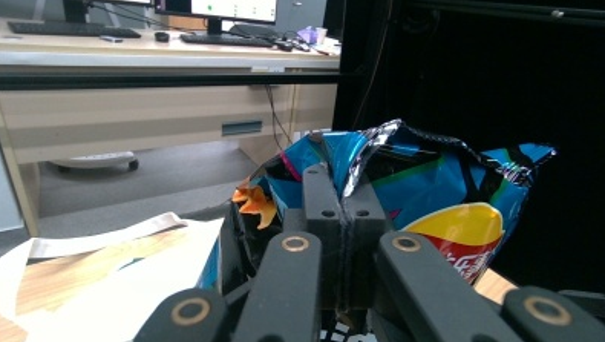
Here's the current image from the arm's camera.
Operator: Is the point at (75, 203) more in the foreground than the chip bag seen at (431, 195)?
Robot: no
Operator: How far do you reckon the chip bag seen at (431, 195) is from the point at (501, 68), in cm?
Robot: 132 cm
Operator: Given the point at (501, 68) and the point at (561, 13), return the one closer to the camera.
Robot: the point at (561, 13)
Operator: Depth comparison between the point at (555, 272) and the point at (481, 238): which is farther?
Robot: the point at (555, 272)
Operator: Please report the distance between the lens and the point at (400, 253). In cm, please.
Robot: 7 cm
